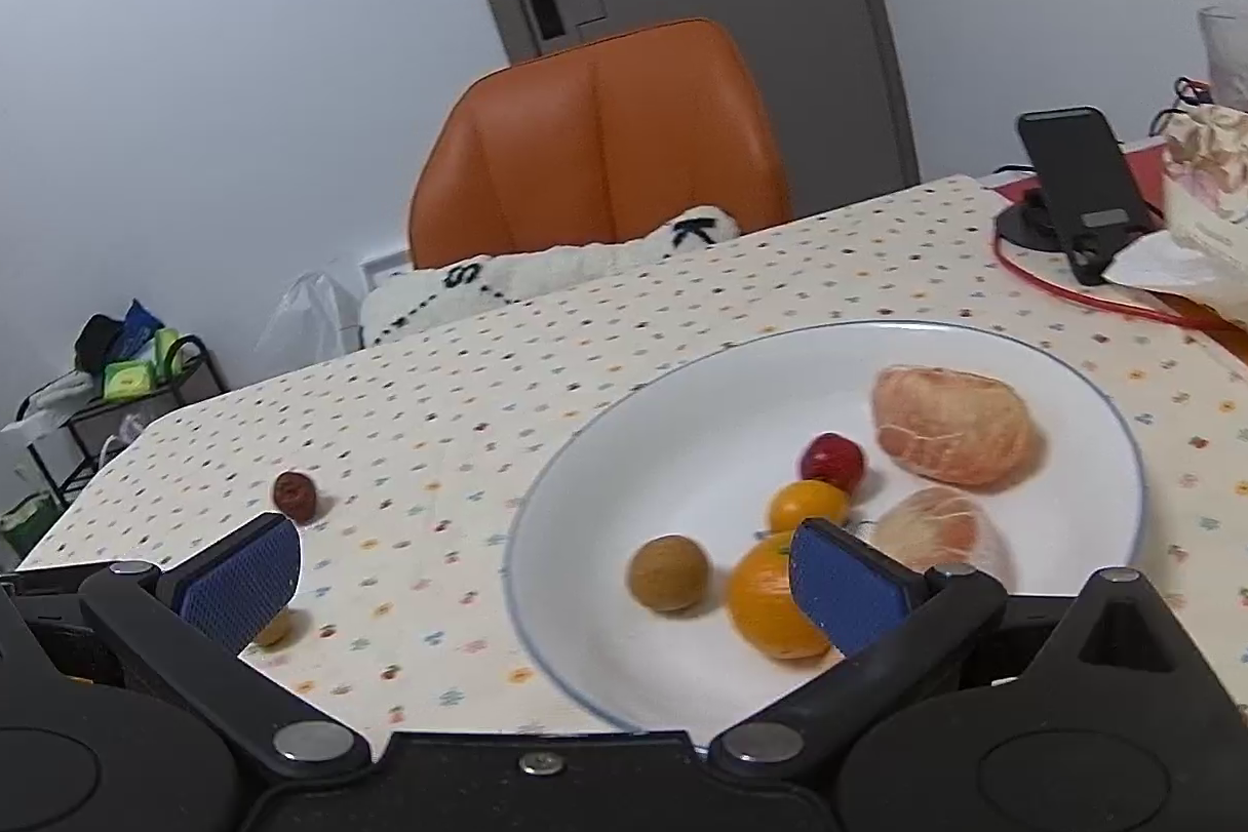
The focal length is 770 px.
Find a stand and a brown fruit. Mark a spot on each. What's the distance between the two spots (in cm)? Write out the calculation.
Stand: at (1077, 189), depth ≈ 34.1 cm
Brown fruit: at (668, 572), depth ≈ 22.7 cm
Gap in the image plane ≈ 29.8 cm
Depth gap = 34.1 - 22.7 = 11.4 cm
Distance = √(gap in the image plane² + depth gap²) = √(29.8² + 11.4²) = 31.9 cm
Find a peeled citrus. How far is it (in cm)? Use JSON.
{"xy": [954, 426], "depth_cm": 23.1}
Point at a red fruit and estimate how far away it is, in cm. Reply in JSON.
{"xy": [834, 459], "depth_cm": 24.7}
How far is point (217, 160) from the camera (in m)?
1.72
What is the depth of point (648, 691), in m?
0.20
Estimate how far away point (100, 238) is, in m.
1.80
